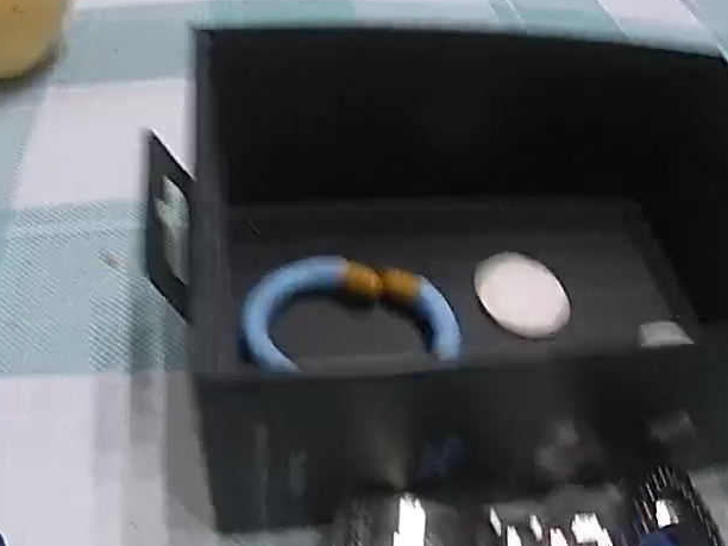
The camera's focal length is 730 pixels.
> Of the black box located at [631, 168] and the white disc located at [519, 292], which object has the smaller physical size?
the white disc
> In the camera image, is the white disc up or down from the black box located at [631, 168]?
down
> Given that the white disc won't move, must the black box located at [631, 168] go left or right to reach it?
left
